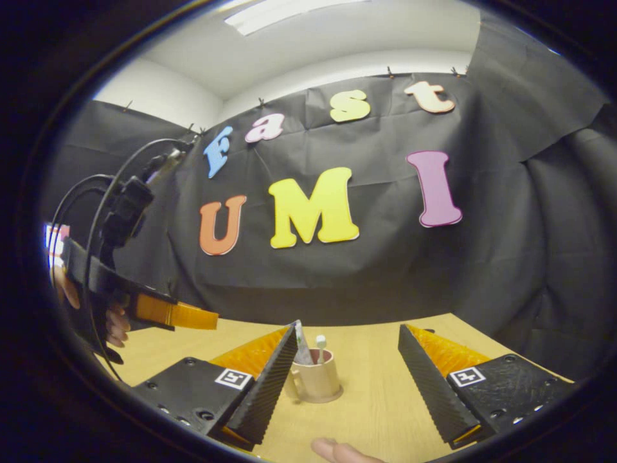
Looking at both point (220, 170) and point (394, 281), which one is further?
point (220, 170)

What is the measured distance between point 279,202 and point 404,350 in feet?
2.688

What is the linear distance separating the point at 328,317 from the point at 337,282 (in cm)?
16.7

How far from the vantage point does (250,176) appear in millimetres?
990

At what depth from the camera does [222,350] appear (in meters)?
0.524

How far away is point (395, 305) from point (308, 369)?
0.478m

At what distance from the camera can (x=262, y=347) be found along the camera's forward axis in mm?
108

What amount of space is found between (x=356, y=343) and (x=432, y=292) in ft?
1.072

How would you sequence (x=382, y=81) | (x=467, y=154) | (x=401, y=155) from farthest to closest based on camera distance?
(x=382, y=81)
(x=401, y=155)
(x=467, y=154)

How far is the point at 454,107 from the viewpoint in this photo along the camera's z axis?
0.581 m

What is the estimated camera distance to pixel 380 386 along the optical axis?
28.3 cm

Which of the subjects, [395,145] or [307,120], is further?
[307,120]

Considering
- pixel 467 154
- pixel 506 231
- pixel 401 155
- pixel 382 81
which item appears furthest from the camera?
pixel 382 81

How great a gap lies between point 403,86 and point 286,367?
128.8 centimetres

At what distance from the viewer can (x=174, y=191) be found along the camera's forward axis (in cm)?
126.2

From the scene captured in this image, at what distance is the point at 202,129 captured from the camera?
56.94 inches

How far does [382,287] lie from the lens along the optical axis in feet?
2.142

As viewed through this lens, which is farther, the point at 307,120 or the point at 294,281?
the point at 307,120

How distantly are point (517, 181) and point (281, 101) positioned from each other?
137.0 cm

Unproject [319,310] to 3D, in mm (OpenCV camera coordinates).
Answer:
(33, 333, 724)

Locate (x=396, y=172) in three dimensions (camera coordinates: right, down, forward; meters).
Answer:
(0.313, -0.251, 0.676)

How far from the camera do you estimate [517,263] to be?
0.411 m

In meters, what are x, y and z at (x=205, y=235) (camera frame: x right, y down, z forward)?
(-0.565, 0.017, 1.024)
